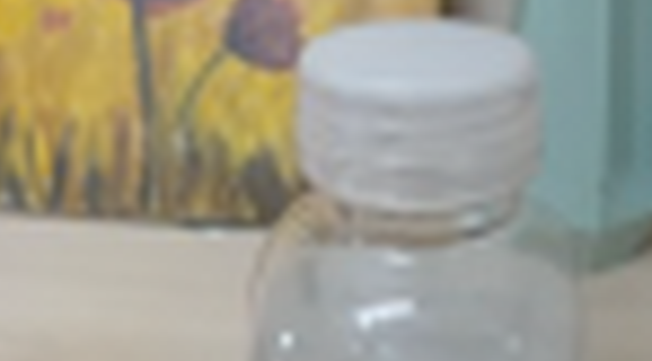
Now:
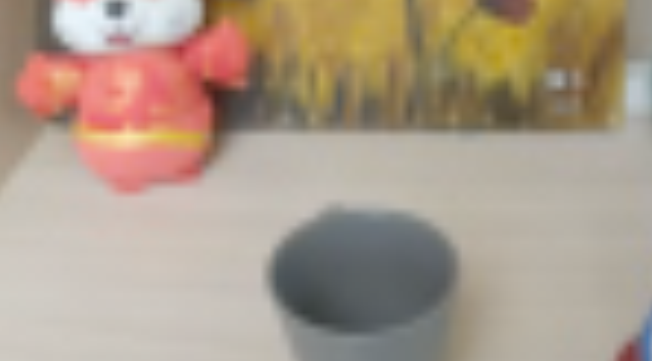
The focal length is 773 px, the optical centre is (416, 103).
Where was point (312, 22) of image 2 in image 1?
[29, 69]
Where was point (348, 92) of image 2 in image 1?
[68, 164]
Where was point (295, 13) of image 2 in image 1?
[11, 58]
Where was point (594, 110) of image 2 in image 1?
hidden
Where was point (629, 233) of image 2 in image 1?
out of view
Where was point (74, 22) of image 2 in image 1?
out of view
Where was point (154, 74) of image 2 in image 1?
out of view
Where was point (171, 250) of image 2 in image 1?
out of view
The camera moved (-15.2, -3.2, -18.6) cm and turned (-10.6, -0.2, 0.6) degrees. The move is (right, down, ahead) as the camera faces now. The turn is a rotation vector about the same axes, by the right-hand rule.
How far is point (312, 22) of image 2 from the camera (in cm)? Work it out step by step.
Same point in image 1: (29, 69)
Lens distortion: too large to triangulate
Depth ≈ 60.4 cm
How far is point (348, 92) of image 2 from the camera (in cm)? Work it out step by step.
Same point in image 1: (68, 164)
Lens distortion: too large to triangulate
Depth ≈ 62.0 cm
